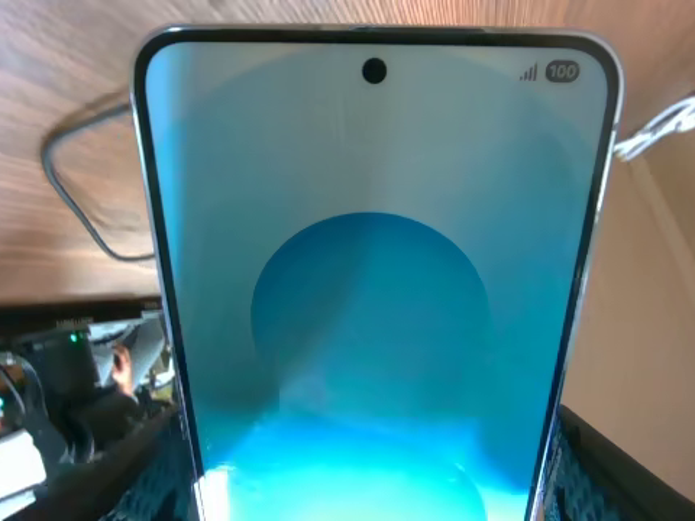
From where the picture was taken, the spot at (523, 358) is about 8.0 centimetres away.
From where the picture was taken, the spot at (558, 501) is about 8.3 centimetres away.
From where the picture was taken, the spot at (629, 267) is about 79.1 centimetres away.
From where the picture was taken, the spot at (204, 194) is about 7.4 centimetres away.
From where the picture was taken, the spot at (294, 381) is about 8.5 centimetres away.
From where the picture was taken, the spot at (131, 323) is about 56.2 centimetres away.
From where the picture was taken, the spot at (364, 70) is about 6.7 centimetres away.
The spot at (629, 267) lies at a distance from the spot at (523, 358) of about 84.8 centimetres.
